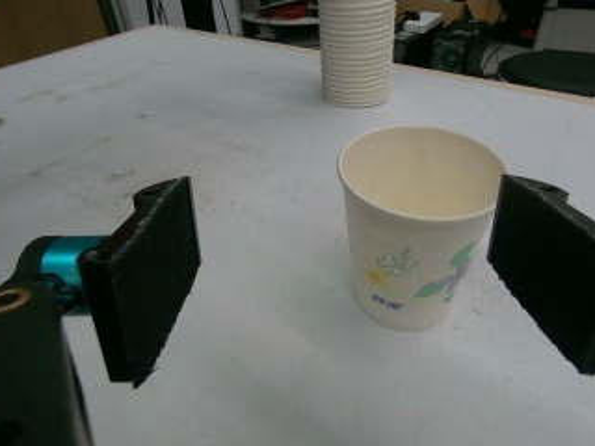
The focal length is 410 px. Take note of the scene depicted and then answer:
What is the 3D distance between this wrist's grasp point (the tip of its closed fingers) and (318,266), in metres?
0.127

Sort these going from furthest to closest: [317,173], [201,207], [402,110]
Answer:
[402,110], [317,173], [201,207]

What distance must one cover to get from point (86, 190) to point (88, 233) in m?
0.056

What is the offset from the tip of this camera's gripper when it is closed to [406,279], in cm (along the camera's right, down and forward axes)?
(3.3, 1.8, 5.9)

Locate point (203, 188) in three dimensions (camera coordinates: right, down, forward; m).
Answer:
(-0.070, -0.026, 0.307)

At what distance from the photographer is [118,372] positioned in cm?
7.5

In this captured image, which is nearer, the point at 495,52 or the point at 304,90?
the point at 304,90

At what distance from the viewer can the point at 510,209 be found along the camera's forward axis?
0.100 meters

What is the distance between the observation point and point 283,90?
449 millimetres

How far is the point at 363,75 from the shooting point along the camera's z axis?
0.381 metres

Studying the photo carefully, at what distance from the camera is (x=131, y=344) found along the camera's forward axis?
2.95 inches

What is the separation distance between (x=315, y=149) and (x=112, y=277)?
0.286 metres

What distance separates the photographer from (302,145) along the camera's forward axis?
0.348m

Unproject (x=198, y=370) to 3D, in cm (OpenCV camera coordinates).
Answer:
(-4.7, 6.9, 19.1)

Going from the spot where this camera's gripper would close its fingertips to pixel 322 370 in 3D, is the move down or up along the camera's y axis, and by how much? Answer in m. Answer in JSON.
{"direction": "down", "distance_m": 0.062}

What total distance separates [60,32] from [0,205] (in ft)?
5.985

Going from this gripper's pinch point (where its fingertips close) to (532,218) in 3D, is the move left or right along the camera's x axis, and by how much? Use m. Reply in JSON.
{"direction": "right", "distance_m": 0.042}

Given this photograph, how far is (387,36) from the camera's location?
0.372 meters

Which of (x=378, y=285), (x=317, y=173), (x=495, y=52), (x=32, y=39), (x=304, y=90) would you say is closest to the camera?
(x=378, y=285)

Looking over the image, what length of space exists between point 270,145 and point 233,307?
17.4 cm

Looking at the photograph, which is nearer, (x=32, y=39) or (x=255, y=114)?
(x=255, y=114)

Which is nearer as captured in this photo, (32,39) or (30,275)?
(30,275)

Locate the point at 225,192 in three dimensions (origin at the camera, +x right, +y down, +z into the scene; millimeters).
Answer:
(-53, -23, 302)

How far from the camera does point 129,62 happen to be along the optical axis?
55.5cm

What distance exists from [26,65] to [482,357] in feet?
2.169

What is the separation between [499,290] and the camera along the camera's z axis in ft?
0.704

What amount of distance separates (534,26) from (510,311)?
276.2 cm
